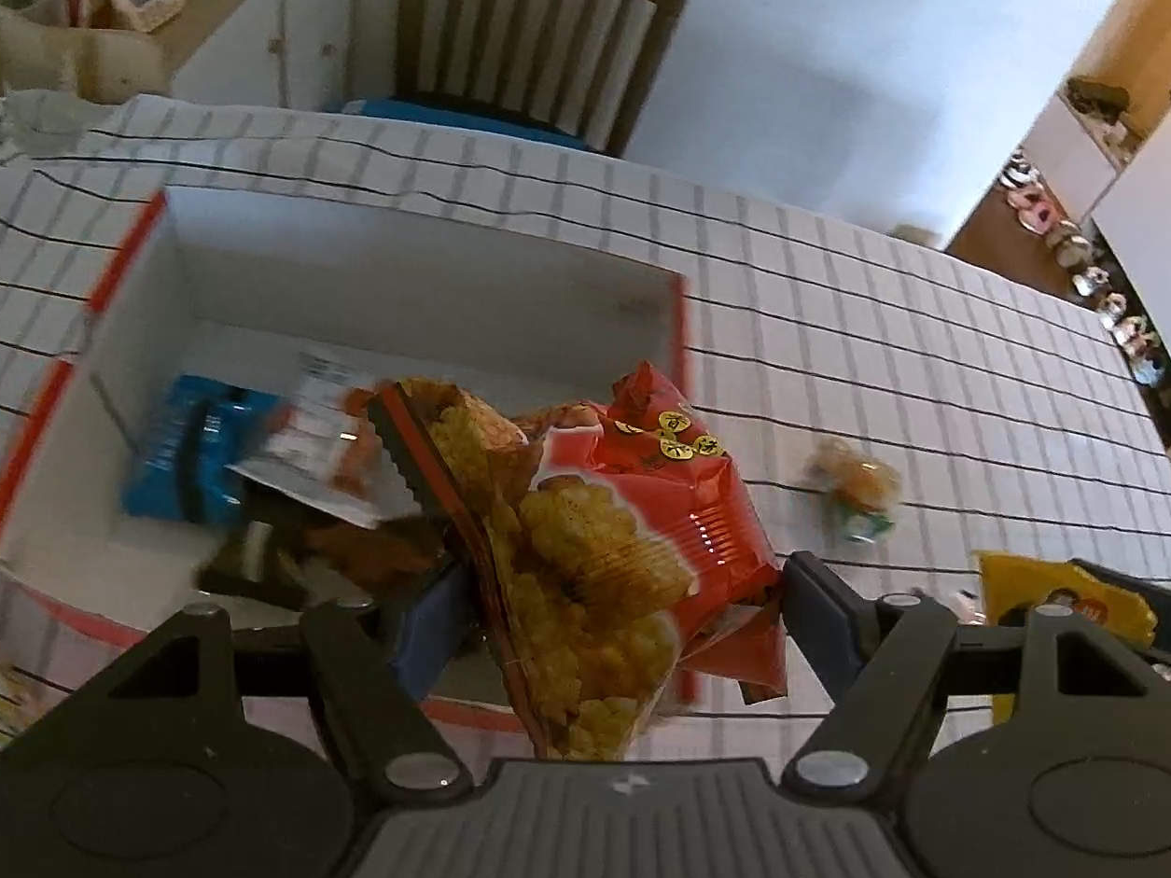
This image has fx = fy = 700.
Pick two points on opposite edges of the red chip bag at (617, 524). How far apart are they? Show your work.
True size ~ 5.5 cm
Edge pixels: (481, 583), (738, 473)
Size in pixels = sqrt((738 - 481)**2 + (583 - 473)**2) = 280 px
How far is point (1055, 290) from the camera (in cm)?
210.0
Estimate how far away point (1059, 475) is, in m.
0.483
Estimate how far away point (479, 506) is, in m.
0.129
